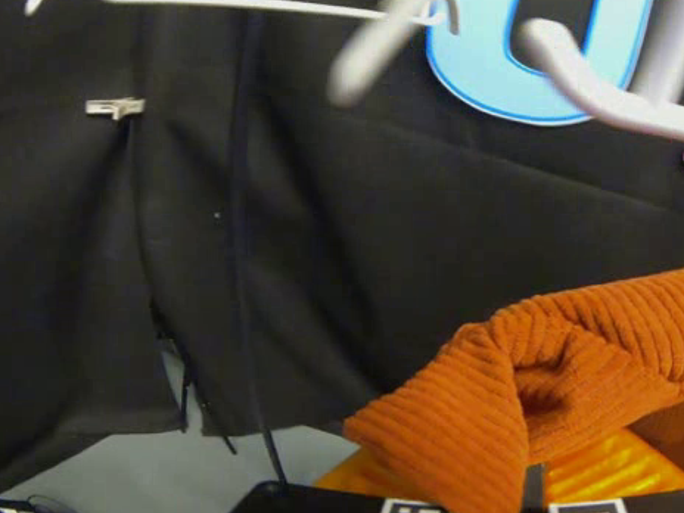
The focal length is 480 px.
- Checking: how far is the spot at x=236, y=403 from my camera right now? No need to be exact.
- about 1168 millimeters
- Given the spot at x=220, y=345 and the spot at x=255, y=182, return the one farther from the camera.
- the spot at x=220, y=345
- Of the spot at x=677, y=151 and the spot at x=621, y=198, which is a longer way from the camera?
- the spot at x=621, y=198
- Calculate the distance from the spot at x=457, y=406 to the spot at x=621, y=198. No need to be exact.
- about 558 millimeters
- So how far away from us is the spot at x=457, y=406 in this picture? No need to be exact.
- about 100 millimeters
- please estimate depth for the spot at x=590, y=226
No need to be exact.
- about 575 millimeters
